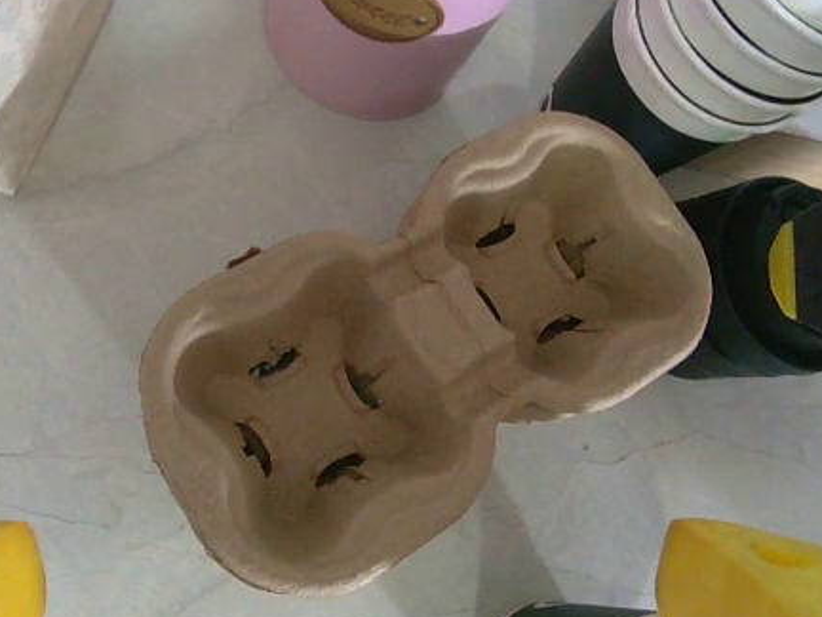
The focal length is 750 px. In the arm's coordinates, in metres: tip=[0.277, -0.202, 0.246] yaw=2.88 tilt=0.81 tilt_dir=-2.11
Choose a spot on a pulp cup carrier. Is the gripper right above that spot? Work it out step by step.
Pulp cup carrier: pixel (419, 364)
Spot straight below the gripper: (214, 539)
Offset right in the image ≈ 0.067 m
Offset up in the image ≈ 0.057 m
Image right, in the arm's axes = (cos(yaw), sin(yaw)) = (cos(2.88), sin(2.88)) = (-0.966, 0.259)
Image up, in the arm's axes = (-sin(yaw), cos(yaw)) = (-0.259, -0.966)
Move = offset right × image right + offset up × image up = 0.067 × (-0.966, 0.259) + 0.057 × (-0.259, -0.966) = (-0.079, -0.038) m
Target = tip + move = (0.277, -0.202) + (-0.079, -0.038) = (0.198, -0.240) m
Length of the move = √((-0.079)² + (-0.038)²) = 0.088 m
Lined up (within 0.02 m)? 0.088 ≥ 0.02, so no
